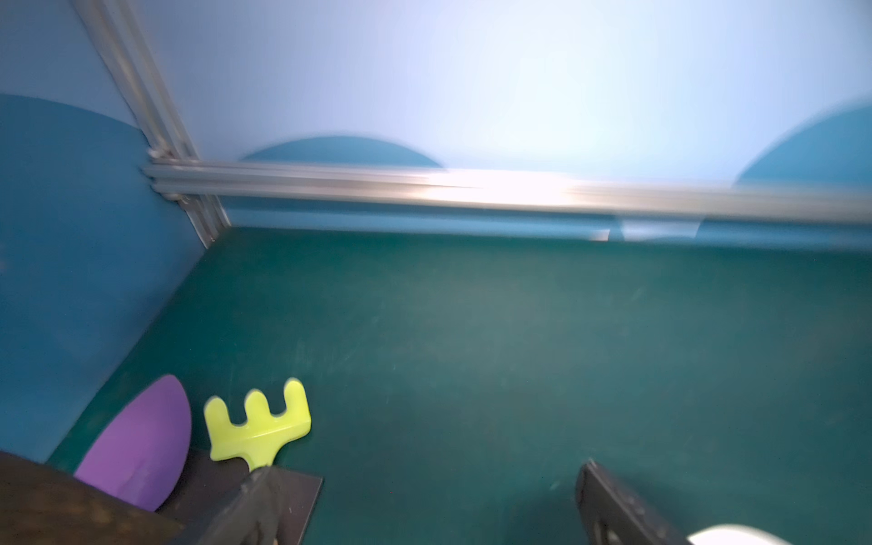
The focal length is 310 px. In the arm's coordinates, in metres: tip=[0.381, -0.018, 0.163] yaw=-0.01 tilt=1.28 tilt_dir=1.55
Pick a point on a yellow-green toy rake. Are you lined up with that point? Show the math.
Yellow-green toy rake: pixel (257, 425)
Where the gripper would land if lowered straight down: below the picture
Error right in the picture ≈ -0.125 m
Error up in the picture ≈ 0.064 m
Picture right, in the arm's axes = (cos(yaw), sin(yaw)) = (cos(-0.01), sin(-0.01)) = (1.000, -0.010)
Picture up, in the arm's axes = (-sin(yaw), cos(yaw)) = (0.010, 1.000)
Move = error right * picture right + error up * picture up = -0.125 * (1.000, -0.010) + 0.064 * (0.010, 1.000) = (-0.124, 0.065) m
Target = tip + move = (0.381, -0.018) + (-0.124, 0.065) = (0.257, 0.047) m
Length of the move = sqrt((-0.124)^2 + 0.065^2) = 0.140 m
Lined up (within 0.02 m)? 0.140 >= 0.02, so no
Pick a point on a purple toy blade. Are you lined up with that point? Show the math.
Purple toy blade: pixel (141, 443)
Where the gripper would land if lowered straight down: below the picture
Error right in the picture ≈ -0.212 m
Error up in the picture ≈ 0.054 m
Picture right, in the arm's axes = (cos(yaw), sin(yaw)) = (cos(-0.01), sin(-0.01)) = (1.000, -0.010)
Picture up, in the arm's axes = (-sin(yaw), cos(yaw)) = (0.010, 1.000)
Move = error right * picture right + error up * picture up = -0.212 * (1.000, -0.010) + 0.054 * (0.010, 1.000) = (-0.211, 0.056) m
Target = tip + move = (0.381, -0.018) + (-0.211, 0.056) = (0.170, 0.038) m
Length of the move = sqrt((-0.211)^2 + 0.056^2) = 0.218 m
Lined up (within 0.02 m)? 0.218 >= 0.02, so no
